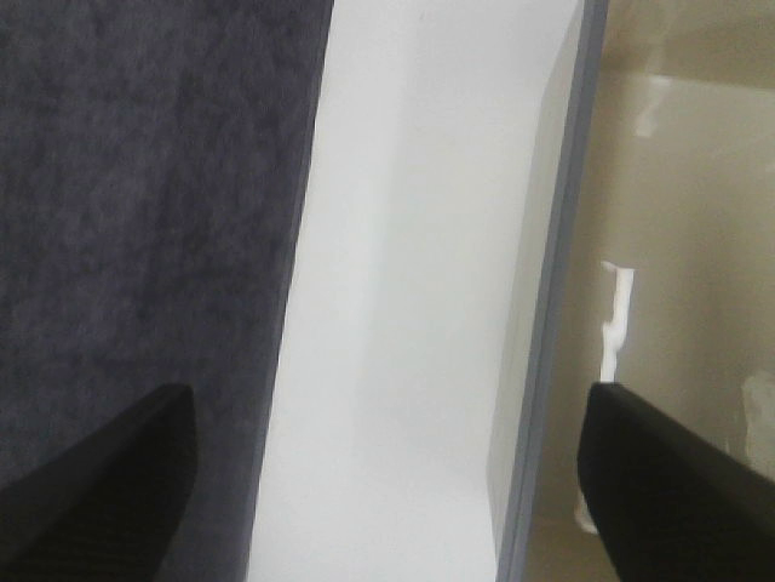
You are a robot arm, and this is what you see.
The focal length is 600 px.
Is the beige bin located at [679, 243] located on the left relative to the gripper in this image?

No

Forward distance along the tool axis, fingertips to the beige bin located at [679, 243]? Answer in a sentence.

Counting only the direction the gripper points, the beige bin located at [679, 243] is ahead of the jaw tips by 0.286 m.

